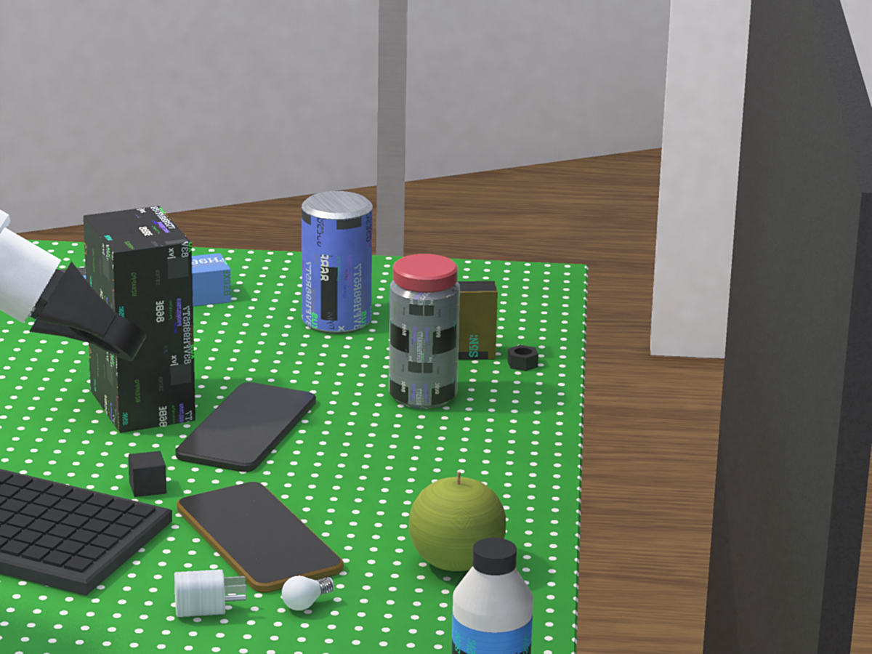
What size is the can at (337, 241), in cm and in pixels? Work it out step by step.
Real size ≈ 13.4 cm
Edges: (337, 191), (337, 333)
Size in pixels = 333 - 191 = 142 px
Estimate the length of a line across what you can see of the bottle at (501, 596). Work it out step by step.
Real size ≈ 5.4 cm
Edges: (453, 595), (532, 597)
Size in pixels = sqrt((532 - 453)^2 + (597 - 595)^2) = 79 px
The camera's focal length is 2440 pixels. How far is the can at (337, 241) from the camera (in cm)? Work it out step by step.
Depth = focal length * real size / size in pixels = 2440 * 13.4 / 142 = 230.3 cm
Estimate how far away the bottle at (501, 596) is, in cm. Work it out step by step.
Depth = focal length * real size / size in pixels = 2440 * 5.4 / 79 = 166.8 cm
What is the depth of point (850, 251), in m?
1.416
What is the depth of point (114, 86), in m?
4.841
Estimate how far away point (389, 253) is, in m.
4.076
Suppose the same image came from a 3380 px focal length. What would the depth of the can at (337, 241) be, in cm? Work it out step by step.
Depth = focal length * real size / size in pixels = 3380 * 13.4 / 142 = 319.0 cm
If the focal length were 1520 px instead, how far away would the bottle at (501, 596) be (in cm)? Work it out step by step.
Depth = focal length * real size / size in pixels = 1520 * 5.4 / 79 = 103.9 cm
